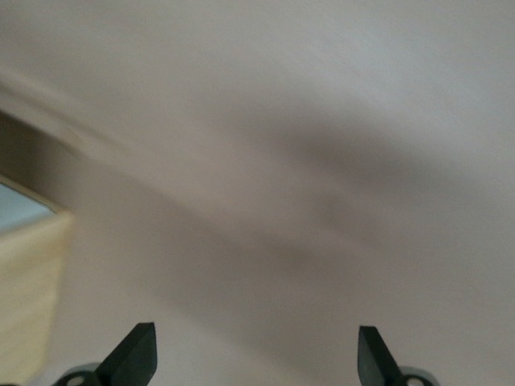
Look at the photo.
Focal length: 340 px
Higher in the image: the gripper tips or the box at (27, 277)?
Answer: The box at (27, 277) is higher in the image.
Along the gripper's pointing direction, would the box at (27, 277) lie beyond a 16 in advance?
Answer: No
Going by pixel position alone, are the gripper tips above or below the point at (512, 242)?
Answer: In the image, the gripper tips are below the point at (512, 242).
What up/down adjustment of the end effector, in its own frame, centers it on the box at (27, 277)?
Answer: Move the gripper 1.4 in down.
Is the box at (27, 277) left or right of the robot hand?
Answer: Hmm, left.
